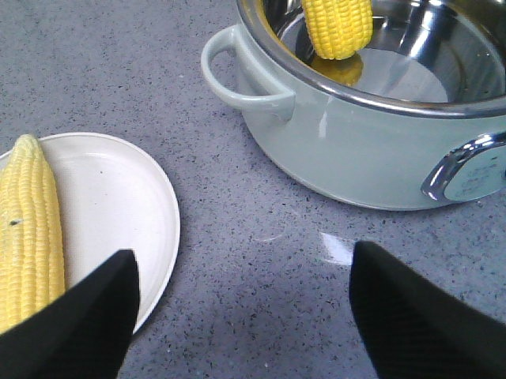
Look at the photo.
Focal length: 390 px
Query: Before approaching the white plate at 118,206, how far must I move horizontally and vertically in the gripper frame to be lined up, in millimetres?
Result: Left by 101 millimetres, down by 76 millimetres.
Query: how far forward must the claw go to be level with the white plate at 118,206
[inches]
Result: 7.7 inches.
